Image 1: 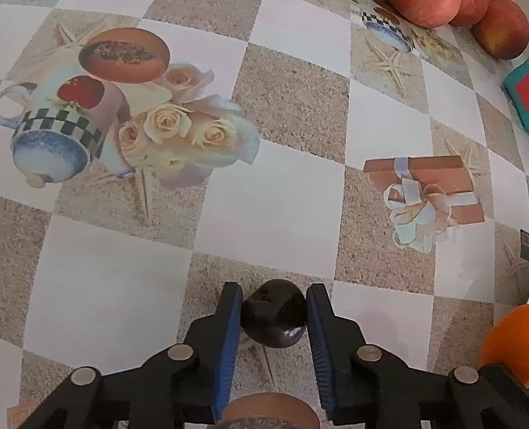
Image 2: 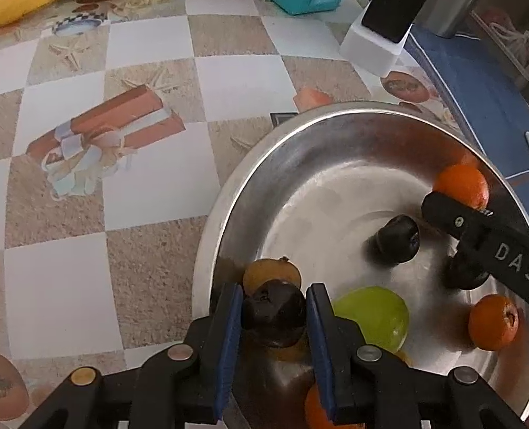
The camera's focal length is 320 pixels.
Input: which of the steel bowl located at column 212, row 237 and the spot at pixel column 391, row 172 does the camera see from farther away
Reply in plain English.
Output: That's the spot at pixel column 391, row 172.
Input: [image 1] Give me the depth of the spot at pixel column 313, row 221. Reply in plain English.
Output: 15.2 centimetres or so.
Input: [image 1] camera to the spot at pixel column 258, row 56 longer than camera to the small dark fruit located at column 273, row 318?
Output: Yes.
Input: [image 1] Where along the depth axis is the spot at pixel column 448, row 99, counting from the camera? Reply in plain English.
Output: Looks like 21.3 centimetres.
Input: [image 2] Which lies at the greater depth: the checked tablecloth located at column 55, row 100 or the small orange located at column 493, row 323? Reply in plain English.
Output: The checked tablecloth is deeper.
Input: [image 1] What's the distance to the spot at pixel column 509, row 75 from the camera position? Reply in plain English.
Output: 25.5 centimetres or so.
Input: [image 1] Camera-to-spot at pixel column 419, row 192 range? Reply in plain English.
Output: Approximately 17.6 centimetres.
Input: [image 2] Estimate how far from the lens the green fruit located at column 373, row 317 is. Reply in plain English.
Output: It's roughly 12.8 centimetres from the lens.
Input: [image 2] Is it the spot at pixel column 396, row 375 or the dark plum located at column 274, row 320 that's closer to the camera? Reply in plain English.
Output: The spot at pixel column 396, row 375 is in front.
